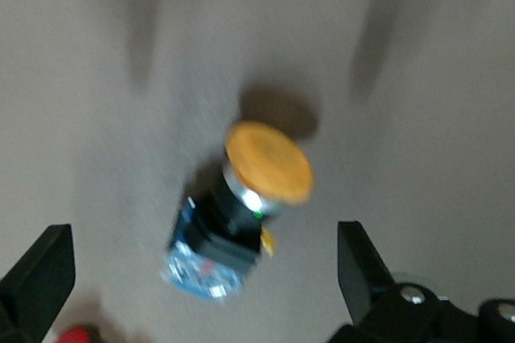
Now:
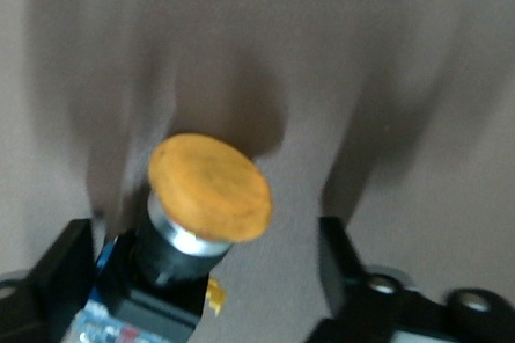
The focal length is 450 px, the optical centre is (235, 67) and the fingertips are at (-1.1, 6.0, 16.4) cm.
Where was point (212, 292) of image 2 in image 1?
[268, 240]
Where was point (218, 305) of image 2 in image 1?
[271, 251]
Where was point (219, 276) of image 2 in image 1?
[272, 230]
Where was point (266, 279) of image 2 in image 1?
[307, 234]
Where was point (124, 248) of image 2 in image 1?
[200, 205]
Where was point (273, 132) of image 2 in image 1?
[309, 121]
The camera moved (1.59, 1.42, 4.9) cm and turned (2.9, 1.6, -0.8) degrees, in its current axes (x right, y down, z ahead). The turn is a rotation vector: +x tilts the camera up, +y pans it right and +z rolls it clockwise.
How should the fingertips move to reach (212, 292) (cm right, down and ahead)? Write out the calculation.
Match in image 1: (268, 240)
Lens distortion: small
With the camera's turn undone = (268, 240) rotated by (-2.9, -1.6, 0.8) degrees = (253, 267)
Parallax in x = 253 - 212 = 41 px
Pixels from centre = 253 - 235 = 18 px
Depth = (focal length * move right - pixels from centre * move ahead) / parallax = (450 * 1.59 - 18 * 4.9) / 41 = (715.5 - 88.2) / 41 = 627.3 / 41 = 15.3 cm
Right of the camera = (x - centre x) * depth / focal length = (212 - 235) * 15.3 / 450 = -0.8 cm
Down from the camera = (y - centre y) * depth / focal length = (292 - 67) * 15.3 / 450 = 7.7 cm
From the fingertips = (right, down, depth) - fingertips = (-0.8, 7.7, 15.3) - (-1.1, 6.0, 16.4) = (0.3, 1.7, -1.1) cm
Would the fingertips close on that exact spot? maybe
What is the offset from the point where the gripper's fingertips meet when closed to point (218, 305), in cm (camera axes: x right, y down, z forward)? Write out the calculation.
Match in image 1: (271, 251)
Lens distortion: small
With the camera's turn undone = (271, 251) rotated by (-2.9, -1.6, 0.8) degrees = (256, 278)
Parallax in x = 256 - 218 = 38 px
Pixels from centre = 256 - 235 = 21 px
Depth = (focal length * move right - pixels from centre * move ahead) / parallax = (450 * 1.59 - 21 * 4.9) / 38 = (715.5 - 102.9) / 38 = 612.6 / 38 = 16.1 cm
Right of the camera = (x - centre x) * depth / focal length = (218 - 235) * 16.1 / 450 = -0.6 cm
Down from the camera = (y - centre y) * depth / focal length = (305 - 67) * 16.1 / 450 = 8.5 cm
From the fingertips = (right, down, depth) - fingertips = (-0.6, 8.5, 16.1) - (-1.1, 6.0, 16.4) = (0.5, 2.5, -0.3) cm
Would the fingertips close on that exact spot? no
